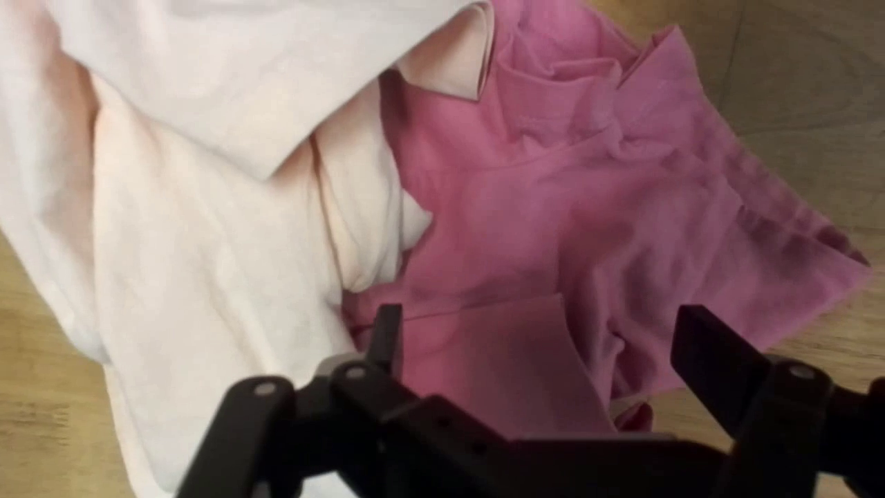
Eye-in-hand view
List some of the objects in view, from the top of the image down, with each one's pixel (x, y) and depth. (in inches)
1. pink cloth garment: [592, 169], 7.6 in
2. cream cloth garment: [204, 255], 6.7 in

